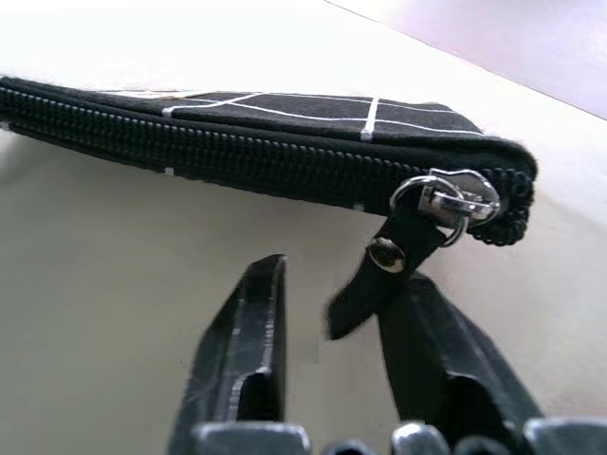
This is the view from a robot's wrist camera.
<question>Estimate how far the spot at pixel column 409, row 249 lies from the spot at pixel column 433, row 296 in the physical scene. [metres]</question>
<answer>0.010m</answer>
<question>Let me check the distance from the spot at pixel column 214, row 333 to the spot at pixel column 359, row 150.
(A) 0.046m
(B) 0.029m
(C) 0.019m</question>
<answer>(A) 0.046m</answer>
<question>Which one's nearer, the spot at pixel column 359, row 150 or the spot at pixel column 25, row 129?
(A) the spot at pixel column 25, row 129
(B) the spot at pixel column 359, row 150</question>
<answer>(B) the spot at pixel column 359, row 150</answer>
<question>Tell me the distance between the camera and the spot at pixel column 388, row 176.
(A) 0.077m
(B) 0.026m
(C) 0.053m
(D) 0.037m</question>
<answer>(A) 0.077m</answer>
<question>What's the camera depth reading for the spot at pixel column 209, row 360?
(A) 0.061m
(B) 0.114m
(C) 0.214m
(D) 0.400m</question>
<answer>(A) 0.061m</answer>
